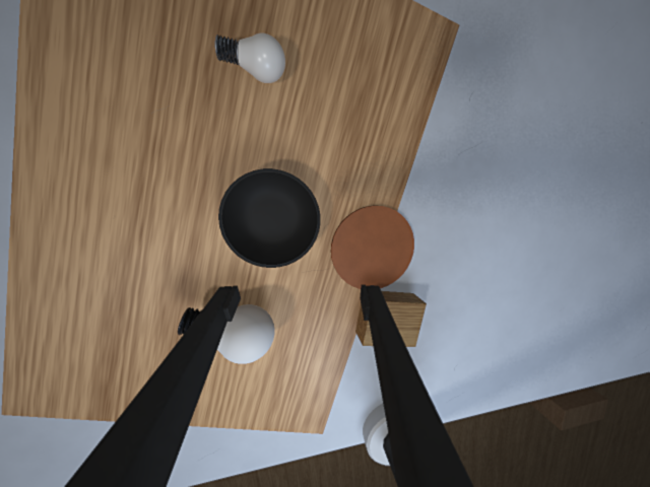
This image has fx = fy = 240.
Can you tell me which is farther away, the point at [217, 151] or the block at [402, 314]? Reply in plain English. The block at [402, 314] is further away.
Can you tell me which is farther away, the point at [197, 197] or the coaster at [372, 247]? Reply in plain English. The coaster at [372, 247] is further away.
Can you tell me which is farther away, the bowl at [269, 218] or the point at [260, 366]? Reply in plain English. The point at [260, 366] is further away.
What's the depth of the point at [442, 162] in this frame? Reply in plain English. It's about 0.257 m away.
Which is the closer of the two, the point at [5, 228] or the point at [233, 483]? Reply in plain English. The point at [5, 228] is in front.
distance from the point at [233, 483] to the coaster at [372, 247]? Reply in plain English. They're about 1.928 m apart.
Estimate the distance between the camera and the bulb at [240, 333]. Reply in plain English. It's about 0.208 m away.
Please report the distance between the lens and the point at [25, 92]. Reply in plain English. The camera is 0.186 m from the point at [25, 92].
